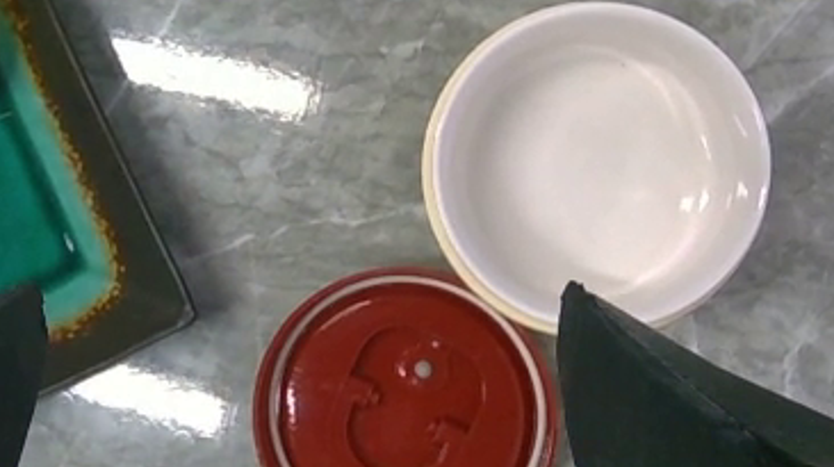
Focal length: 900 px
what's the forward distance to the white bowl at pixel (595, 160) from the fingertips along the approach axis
5.7 inches

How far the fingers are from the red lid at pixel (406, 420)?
8.7 inches

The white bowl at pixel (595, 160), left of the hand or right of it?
right

